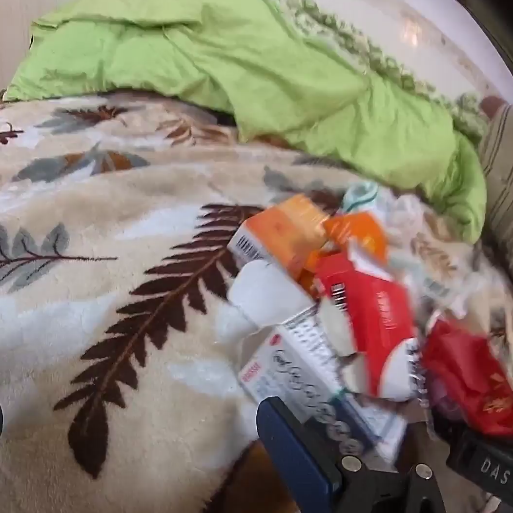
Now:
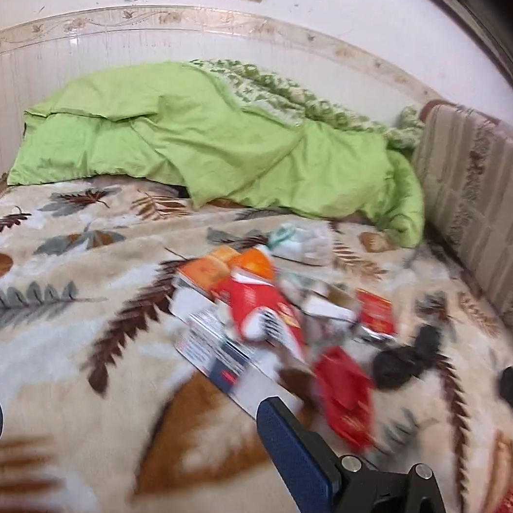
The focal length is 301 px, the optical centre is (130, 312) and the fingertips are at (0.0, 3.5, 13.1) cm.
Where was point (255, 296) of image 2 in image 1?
[389, 307]
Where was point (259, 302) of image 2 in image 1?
[398, 323]
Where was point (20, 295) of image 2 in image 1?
out of view
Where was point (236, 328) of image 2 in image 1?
[367, 374]
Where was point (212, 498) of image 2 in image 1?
out of view
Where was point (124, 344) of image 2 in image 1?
[142, 358]
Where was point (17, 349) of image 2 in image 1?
out of view
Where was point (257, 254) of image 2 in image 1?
[369, 222]
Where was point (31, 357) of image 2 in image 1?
out of view
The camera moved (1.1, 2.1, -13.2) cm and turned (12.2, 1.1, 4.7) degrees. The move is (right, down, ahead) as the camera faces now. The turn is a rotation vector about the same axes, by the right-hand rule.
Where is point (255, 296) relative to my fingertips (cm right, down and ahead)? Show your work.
In image 1: (389, 307)
Lens distortion: too large to triangulate
Estimated depth ≈ 22.8 cm
Right of the camera ≈ 10.1 cm
Down from the camera ≈ -1.3 cm
From the fingertips = (right, down, depth) - fingertips = (10.1, -1.3, 22.8) - (0.0, 3.5, 13.1) = (10.1, -4.8, 9.7) cm
If I closed now, would that point be between the fingertips? no
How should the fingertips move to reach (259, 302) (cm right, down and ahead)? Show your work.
In image 1: (398, 323)
Lens distortion: too large to triangulate
Estimated depth ≈ 22.1 cm
Right of the camera ≈ 10.1 cm
Down from the camera ≈ -0.7 cm
From the fingertips = (right, down, depth) - fingertips = (10.1, -0.7, 22.1) - (0.0, 3.5, 13.1) = (10.1, -4.2, 9.0) cm
If I closed now, would that point be between the fingertips? no
